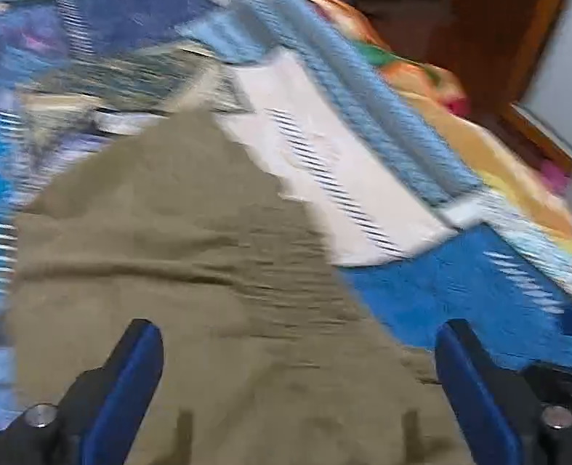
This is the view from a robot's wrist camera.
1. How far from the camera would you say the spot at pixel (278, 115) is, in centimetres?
About 46 centimetres
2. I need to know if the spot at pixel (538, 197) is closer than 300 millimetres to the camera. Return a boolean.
False
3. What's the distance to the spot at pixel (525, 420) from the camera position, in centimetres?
About 7 centimetres
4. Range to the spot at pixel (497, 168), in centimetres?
About 44 centimetres
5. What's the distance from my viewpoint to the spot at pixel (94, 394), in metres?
About 0.08 metres
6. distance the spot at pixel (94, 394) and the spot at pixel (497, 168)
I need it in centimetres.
About 46 centimetres
